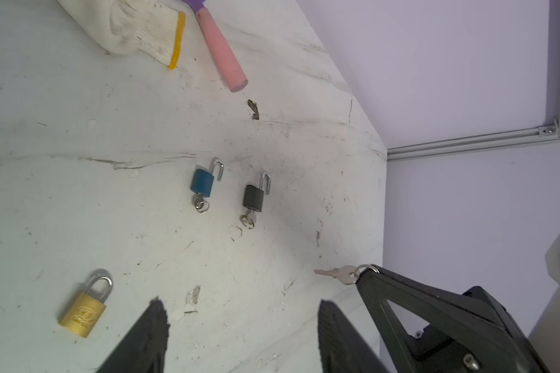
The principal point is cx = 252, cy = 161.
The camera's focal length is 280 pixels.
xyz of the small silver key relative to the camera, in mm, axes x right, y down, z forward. (69, 76, 199)
